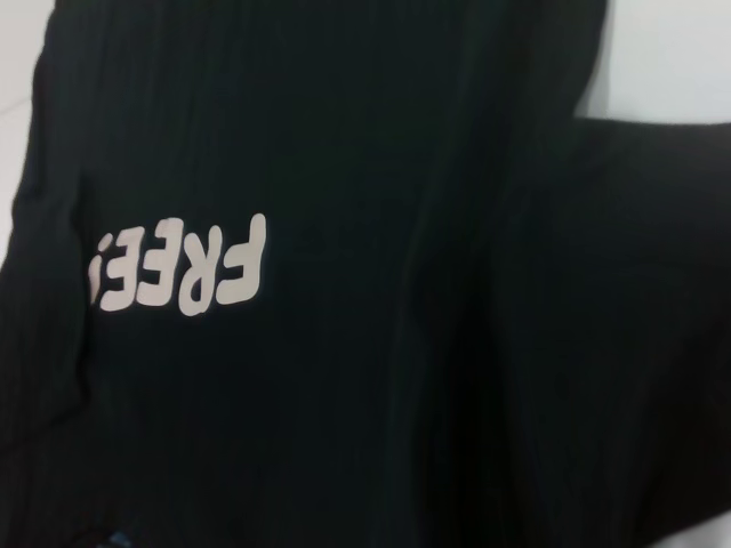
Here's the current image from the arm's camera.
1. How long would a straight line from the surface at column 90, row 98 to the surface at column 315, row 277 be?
around 313 millimetres
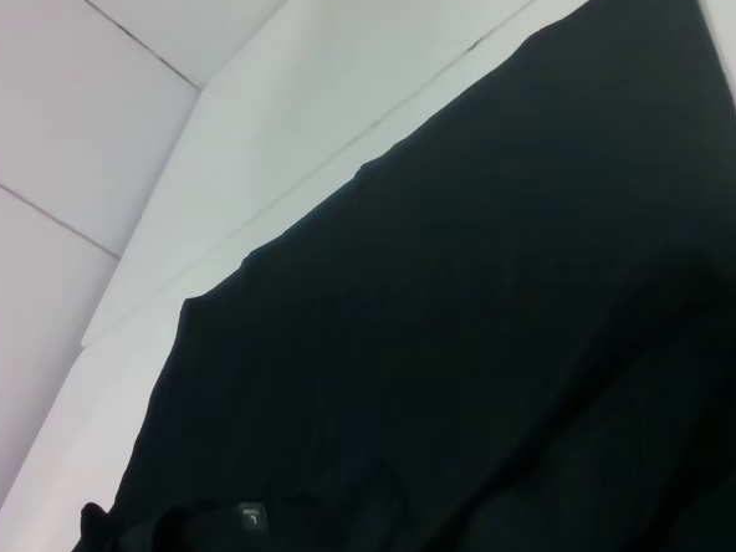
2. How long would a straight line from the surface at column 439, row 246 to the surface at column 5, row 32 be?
around 976 millimetres
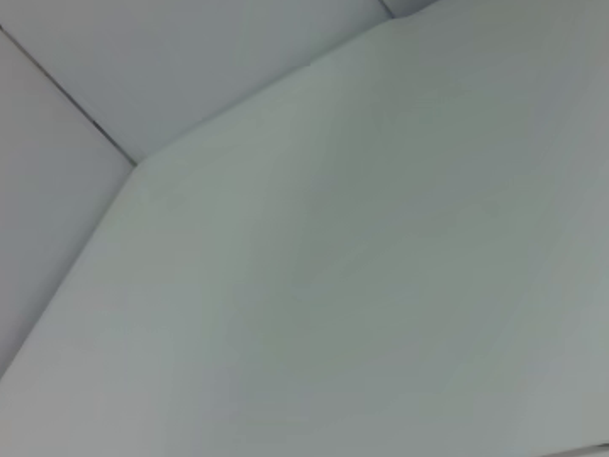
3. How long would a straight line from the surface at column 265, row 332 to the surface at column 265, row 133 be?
around 343 millimetres
